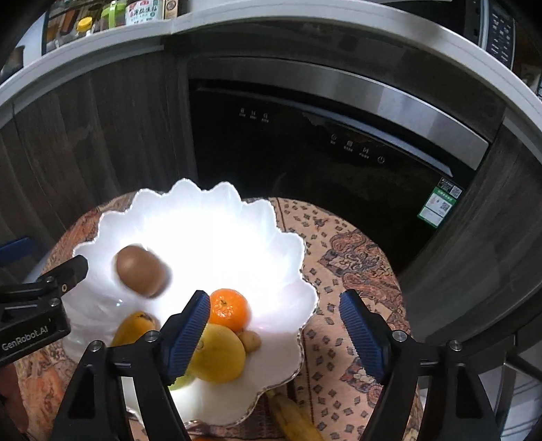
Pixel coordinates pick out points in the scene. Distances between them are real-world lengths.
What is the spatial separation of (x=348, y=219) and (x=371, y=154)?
144mm

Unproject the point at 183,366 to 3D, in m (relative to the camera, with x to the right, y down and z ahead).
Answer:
(-0.036, 0.059, 0.067)

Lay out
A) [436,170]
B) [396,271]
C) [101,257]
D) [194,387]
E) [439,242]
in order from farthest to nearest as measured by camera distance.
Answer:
[396,271]
[439,242]
[436,170]
[101,257]
[194,387]

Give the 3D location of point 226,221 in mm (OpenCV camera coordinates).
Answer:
(-58, 1, 273)

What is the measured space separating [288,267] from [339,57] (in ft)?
0.98

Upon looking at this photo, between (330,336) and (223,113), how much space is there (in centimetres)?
45.0

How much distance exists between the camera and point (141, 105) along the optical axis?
377 millimetres

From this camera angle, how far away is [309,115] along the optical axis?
1.048ft

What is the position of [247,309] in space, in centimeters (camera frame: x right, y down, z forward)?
(-2.3, 8.9, 19.9)

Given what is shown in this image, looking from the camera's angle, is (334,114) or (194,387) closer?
(194,387)

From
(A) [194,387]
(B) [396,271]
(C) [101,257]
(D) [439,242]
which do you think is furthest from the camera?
(B) [396,271]

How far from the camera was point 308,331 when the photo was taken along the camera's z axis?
0.705ft

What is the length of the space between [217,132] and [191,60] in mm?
197

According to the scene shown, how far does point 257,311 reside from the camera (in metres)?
0.22

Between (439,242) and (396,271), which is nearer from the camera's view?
(439,242)

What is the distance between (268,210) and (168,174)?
0.44 metres

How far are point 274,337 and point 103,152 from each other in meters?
0.49

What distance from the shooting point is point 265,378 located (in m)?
0.14

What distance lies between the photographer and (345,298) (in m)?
0.10

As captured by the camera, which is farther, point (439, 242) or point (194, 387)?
point (439, 242)

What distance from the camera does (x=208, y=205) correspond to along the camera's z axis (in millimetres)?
275

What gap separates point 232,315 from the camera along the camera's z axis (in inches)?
7.29

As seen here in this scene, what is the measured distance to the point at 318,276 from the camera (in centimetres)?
26.6
